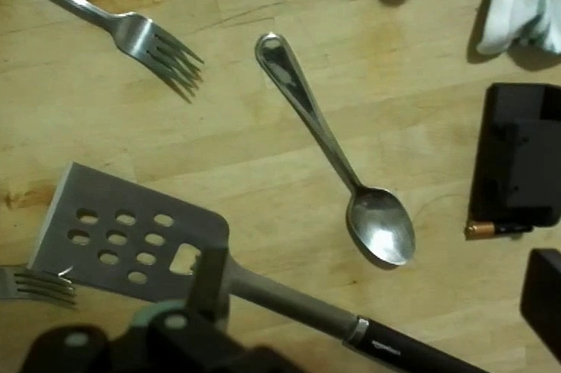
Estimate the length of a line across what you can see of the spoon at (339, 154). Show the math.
Real span ≈ 19.2 cm
Edge pixels: (270, 33), (402, 264)
Apparent span = √((402 - 270)² + (264 - 33)²) = 266 px
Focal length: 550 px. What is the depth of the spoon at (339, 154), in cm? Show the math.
Distance from the camera = focal length · real span / apparent span = 550 · 19.2 / 266 = 39.7 cm
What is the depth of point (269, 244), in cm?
42.5
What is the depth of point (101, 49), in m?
0.369
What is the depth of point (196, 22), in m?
0.368
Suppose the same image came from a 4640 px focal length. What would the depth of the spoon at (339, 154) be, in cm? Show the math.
Distance from the camera = focal length · real span / apparent span = 4640 · 19.2 / 266 = 334.9 cm
